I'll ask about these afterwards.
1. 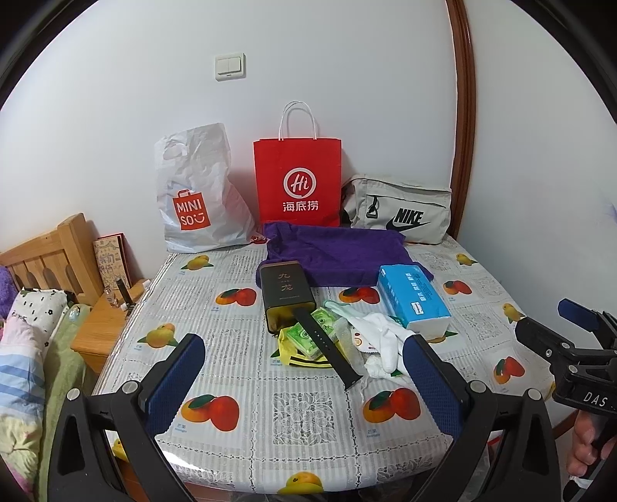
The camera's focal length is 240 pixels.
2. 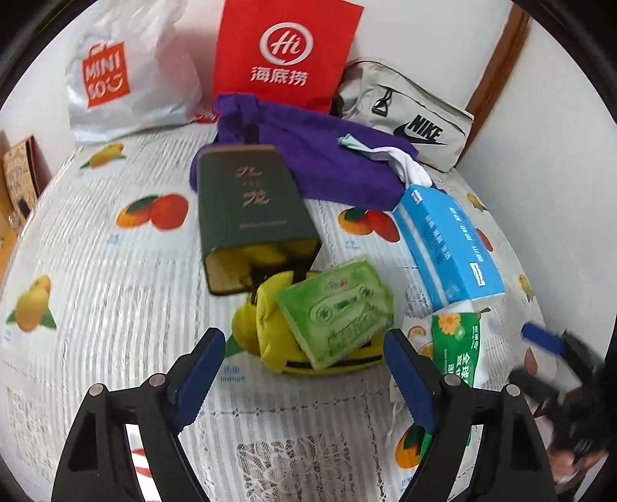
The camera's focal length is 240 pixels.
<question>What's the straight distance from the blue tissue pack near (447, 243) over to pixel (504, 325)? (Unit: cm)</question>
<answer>18.2</answer>
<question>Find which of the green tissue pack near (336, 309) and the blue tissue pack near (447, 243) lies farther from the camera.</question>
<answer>blue tissue pack</answer>
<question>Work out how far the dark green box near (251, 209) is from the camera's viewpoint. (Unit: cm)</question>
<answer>15.1</answer>
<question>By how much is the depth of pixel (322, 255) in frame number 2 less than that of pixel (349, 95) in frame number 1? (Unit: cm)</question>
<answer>34.5</answer>
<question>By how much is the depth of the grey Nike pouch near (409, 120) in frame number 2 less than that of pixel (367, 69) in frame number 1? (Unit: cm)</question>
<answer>15.3</answer>
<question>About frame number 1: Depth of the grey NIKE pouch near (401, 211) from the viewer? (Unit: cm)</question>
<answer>61.5</answer>
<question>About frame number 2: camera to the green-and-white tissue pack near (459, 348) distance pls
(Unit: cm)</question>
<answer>14.5</answer>
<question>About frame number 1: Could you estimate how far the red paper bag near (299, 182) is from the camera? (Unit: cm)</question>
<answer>59.2</answer>
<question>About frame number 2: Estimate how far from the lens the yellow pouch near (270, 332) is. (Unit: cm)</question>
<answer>13.9</answer>
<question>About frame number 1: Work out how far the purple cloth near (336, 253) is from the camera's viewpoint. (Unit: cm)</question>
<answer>58.6</answer>
